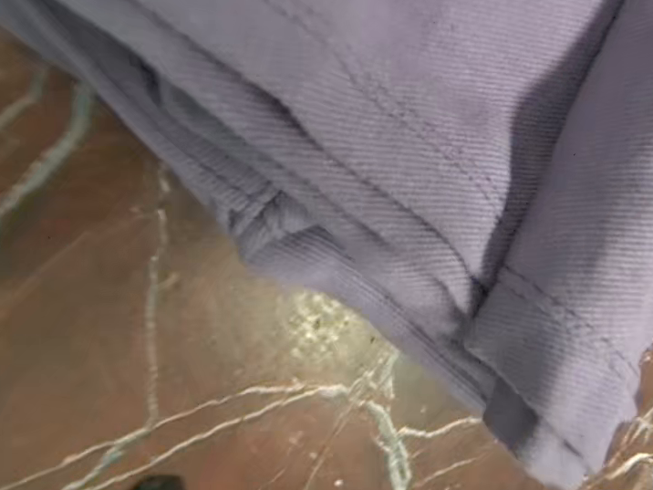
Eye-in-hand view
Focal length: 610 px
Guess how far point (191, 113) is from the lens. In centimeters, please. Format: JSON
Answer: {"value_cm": 13.6}
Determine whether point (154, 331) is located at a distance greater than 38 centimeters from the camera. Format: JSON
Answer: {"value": false}
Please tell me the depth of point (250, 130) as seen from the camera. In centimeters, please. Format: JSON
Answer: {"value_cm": 13.3}
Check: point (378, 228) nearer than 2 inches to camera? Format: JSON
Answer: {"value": false}
